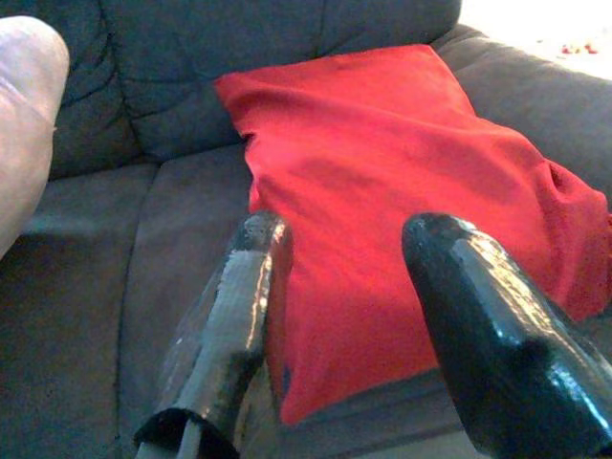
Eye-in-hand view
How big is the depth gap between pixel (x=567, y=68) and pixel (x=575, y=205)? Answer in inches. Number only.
8.4
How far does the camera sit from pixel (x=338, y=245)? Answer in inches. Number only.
14.5
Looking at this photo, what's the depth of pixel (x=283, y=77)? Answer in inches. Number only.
24.5
